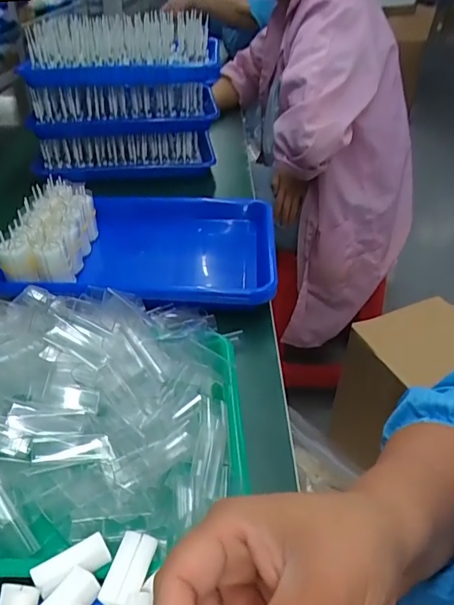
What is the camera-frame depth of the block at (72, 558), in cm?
28.5
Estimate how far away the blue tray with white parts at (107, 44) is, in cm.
76.7
